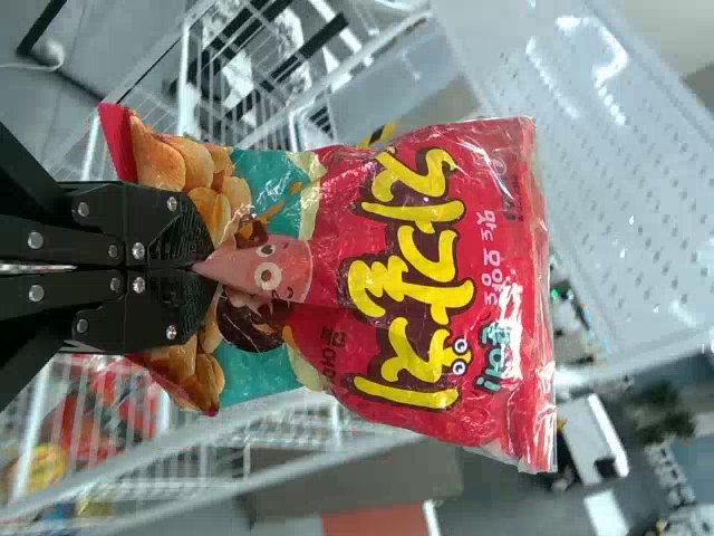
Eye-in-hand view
Of pixel (132, 293) and the snack bag at (414, 278), which has the smaller depth?
a) the snack bag at (414, 278)
b) pixel (132, 293)
=> b
Which one's nearer, pixel (645, 199) or pixel (239, 190)?
a) pixel (239, 190)
b) pixel (645, 199)
=> a
Please tell me the depth of pixel (604, 44) as seen from the camera.
a) 54.9 centimetres
b) 33.5 centimetres
c) 20.4 centimetres
d) 12.4 centimetres
=> a
